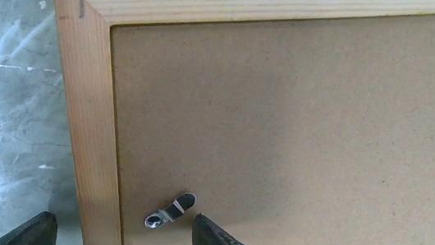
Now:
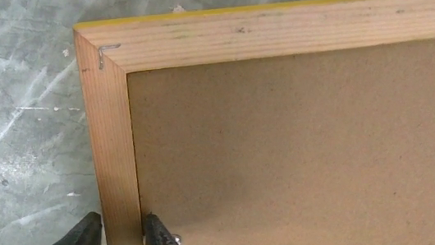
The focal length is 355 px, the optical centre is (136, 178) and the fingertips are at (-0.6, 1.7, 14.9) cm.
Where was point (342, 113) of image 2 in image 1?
[338, 91]
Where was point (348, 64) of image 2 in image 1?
[348, 36]
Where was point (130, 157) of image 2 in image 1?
[110, 124]
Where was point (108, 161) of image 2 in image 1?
[86, 127]
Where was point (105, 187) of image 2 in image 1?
[81, 158]
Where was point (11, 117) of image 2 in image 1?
out of view
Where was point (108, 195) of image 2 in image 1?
[84, 168]
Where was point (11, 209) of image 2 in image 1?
out of view
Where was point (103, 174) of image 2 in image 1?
[79, 143]
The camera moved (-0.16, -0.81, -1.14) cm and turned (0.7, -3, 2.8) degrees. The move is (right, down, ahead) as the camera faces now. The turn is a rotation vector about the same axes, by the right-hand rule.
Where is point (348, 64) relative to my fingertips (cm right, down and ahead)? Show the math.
Same point in image 1: (348, 36)
Lens distortion: small
Without the rotation = (348, 36) rotated by (-0.7, 3, -2.8) degrees = (365, 26)
Disparity in y = 26 - 64 = -38 px
Pixels from centre = 26 - 178 = -152 px
Depth = (focal length × move down - pixels from centre × move ahead) / disparity = (355 × (-0.81) - (-152) × (-1.14)) / (-38) = (-287.55 - 173.28) / (-38) = -460.83 / (-38) = 12.1 cm
Right of the camera = (x - centre x) × depth / focal length = (348 - 136) × 12.1 / 355 = 7.2 cm
Down from the camera = (y - centre y) × depth / focal length = (64 - 178) × 12.1 / 355 = -3.9 cm
Offset = (right, down, depth) - fingertips = (7.2, -3.9, 12.1) - (-0.6, 1.7, 14.9) = (7.8, -5.6, -2.8) cm
Between the fingers? no
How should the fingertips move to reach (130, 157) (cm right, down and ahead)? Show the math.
Same point in image 1: (110, 124)
Lens distortion: small
Without the rotation = (110, 124) rotated by (-0.7, 3, -2.8) degrees = (126, 129)
Disparity in y = 129 - 157 = -28 px
Pixels from centre = 129 - 178 = -49 px
Depth = (focal length × move down - pixels from centre × move ahead) / disparity = (355 × (-0.81) - (-49) × (-1.14)) / (-28) = (-287.55 - 55.86) / (-28) = -343.41 / (-28) = 12.3 cm
Right of the camera = (x - centre x) × depth / focal length = (130 - 136) × 12.3 / 355 = -0.2 cm
Down from the camera = (y - centre y) × depth / focal length = (157 - 178) × 12.3 / 355 = -0.7 cm
Offset = (right, down, depth) - fingertips = (-0.2, -0.7, 12.3) - (-0.6, 1.7, 14.9) = (0.4, -2.4, -2.6) cm
Between the fingers? no
